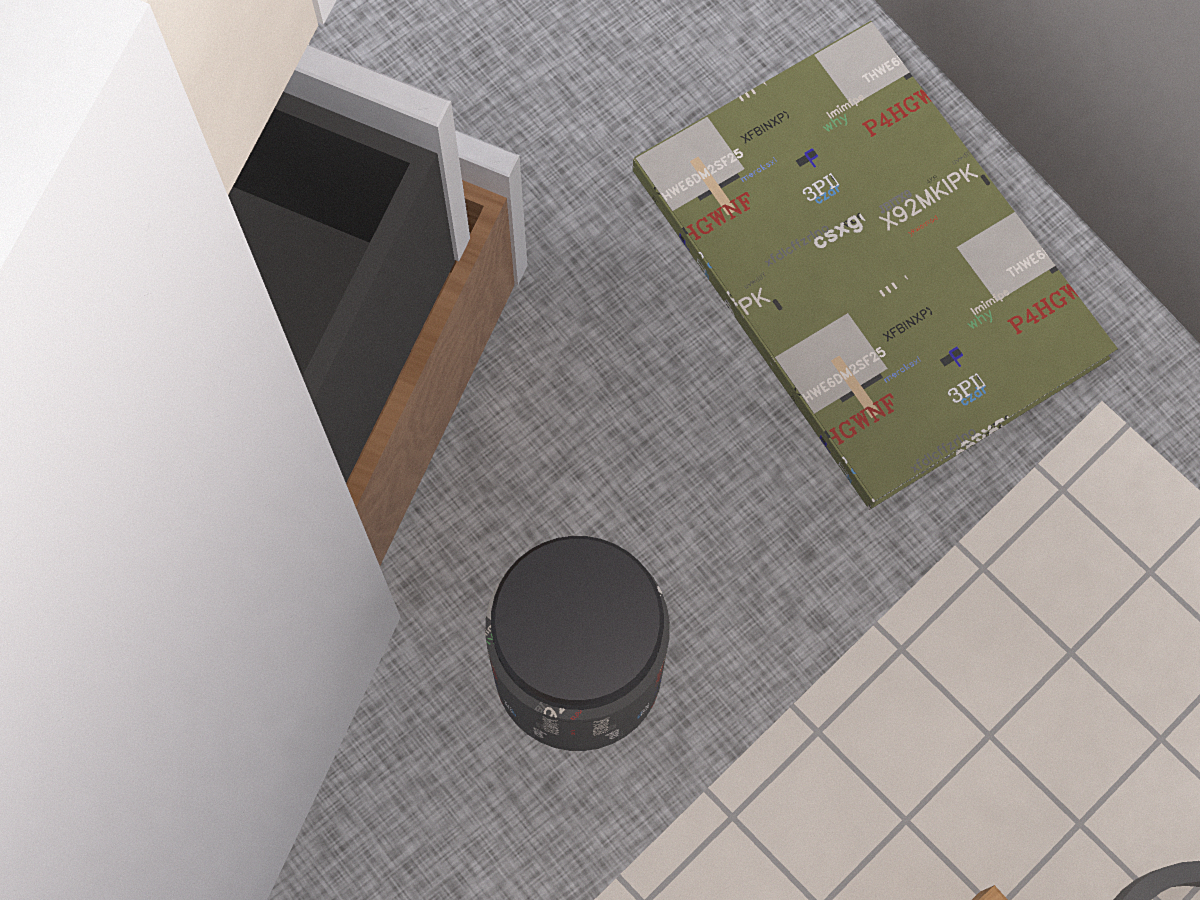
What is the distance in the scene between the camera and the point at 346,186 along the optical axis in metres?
0.830

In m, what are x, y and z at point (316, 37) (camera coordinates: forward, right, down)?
(1.092, -0.155, -0.225)

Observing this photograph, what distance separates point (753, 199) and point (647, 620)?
274 millimetres

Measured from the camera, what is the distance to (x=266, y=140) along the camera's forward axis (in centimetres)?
81.9

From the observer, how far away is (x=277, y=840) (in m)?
0.922

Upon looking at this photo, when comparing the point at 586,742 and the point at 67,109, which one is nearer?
the point at 67,109

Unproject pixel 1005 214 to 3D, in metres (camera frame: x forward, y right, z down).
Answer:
(1.047, 0.212, -0.123)

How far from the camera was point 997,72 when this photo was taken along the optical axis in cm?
154.1

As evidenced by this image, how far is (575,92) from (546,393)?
17.3cm

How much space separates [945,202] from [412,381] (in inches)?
12.50

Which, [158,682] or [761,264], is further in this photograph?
[761,264]

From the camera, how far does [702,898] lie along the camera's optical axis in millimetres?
957

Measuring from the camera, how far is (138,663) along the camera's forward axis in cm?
60.3

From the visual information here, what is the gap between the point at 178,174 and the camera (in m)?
0.476

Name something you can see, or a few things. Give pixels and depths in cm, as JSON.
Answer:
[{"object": "book", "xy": [872, 263], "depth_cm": 103.8}]

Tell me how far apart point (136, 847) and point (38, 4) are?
0.352 meters

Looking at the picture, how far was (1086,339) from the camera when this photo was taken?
3.367 feet

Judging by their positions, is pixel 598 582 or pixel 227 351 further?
pixel 598 582
